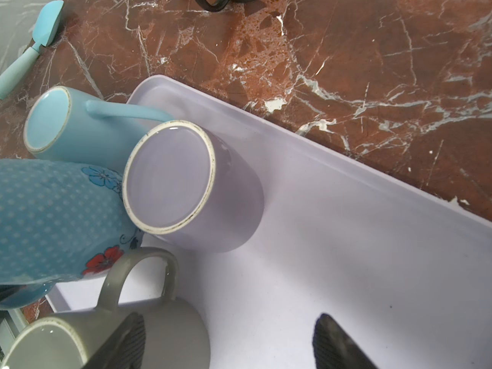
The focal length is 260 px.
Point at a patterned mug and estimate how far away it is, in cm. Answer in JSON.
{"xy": [35, 221], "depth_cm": 13.8}
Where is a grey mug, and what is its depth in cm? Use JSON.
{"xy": [177, 339], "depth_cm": 18.4}
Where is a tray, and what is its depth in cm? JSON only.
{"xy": [462, 249], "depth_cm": 16.5}
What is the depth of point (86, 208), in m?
0.164
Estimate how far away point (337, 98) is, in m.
0.230
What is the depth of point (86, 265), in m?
0.169
